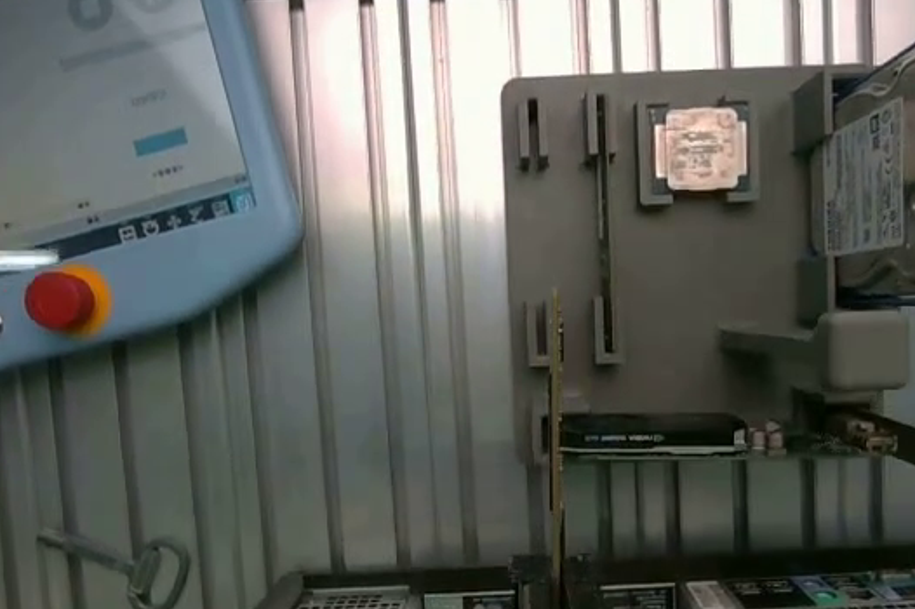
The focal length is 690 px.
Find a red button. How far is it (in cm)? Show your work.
Location: (58, 296)
Edge pixels: (60, 272), (60, 329)
Span in the image = 329 − 272 = 57 px
Physical span ≈ 2.9 cm
Depth = focal length × physical span / span in the image = 690 × 2.9 / 57 = 35.1 cm
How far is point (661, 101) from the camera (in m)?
0.368
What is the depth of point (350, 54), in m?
0.384
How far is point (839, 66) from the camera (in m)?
0.378
